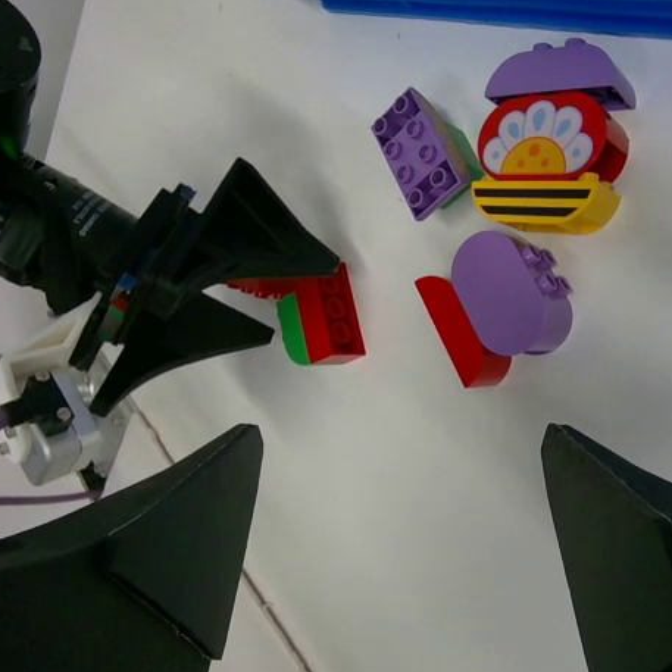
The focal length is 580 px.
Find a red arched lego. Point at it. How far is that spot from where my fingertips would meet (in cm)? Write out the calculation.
Where the fingertips would meet: at (399, 439), depth ≈ 14.9 cm
Red arched lego: at (480, 366), depth ≈ 28.2 cm
Forward = object depth - fingertip depth = 28.2 - 14.9 = 13.3 cm
Right of the fingertips ≈ 3.7 cm
Down from the fingertips ≈ -1.6 cm
Distance = √(forward² + right² + down²) = √(13.3² + 3.7² + (-1.6)²) = 13.9 cm
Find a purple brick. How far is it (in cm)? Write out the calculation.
Position in the image: (427, 165)
Opposite edges: (390, 167), (451, 136)
Size in the image = √((451 - 390)² + (167 - 136)²) = 68 px
True size ≈ 3.5 cm
Depth = focal length · true size / size in the image = 580 · 3.5 / 68 = 29.9 cm
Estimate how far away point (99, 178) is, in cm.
58.3
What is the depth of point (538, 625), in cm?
29.4
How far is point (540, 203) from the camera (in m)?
0.261
